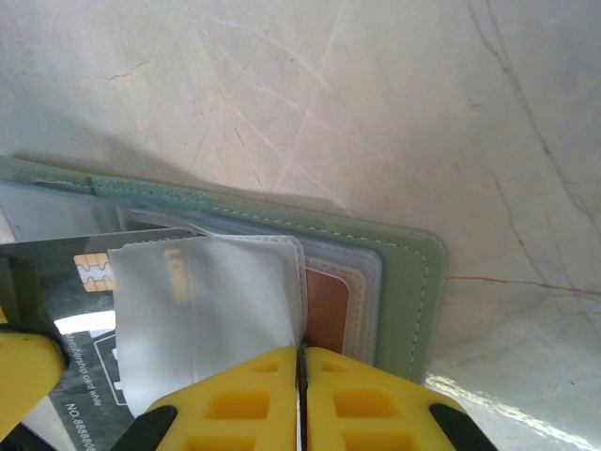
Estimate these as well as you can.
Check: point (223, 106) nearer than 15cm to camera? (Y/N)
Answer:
Y.
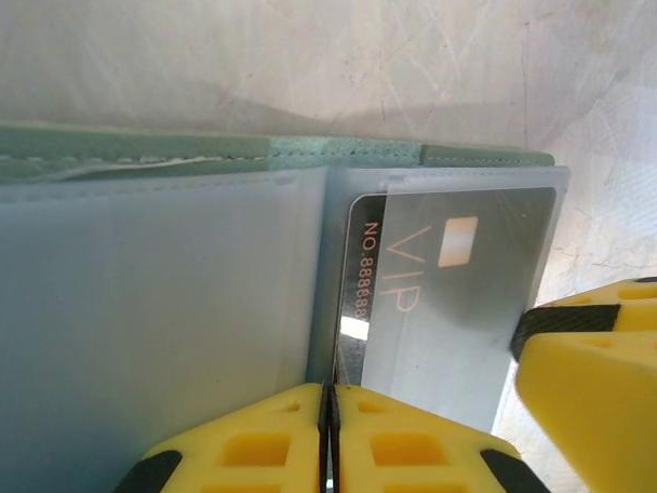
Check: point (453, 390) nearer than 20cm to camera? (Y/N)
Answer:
Y.
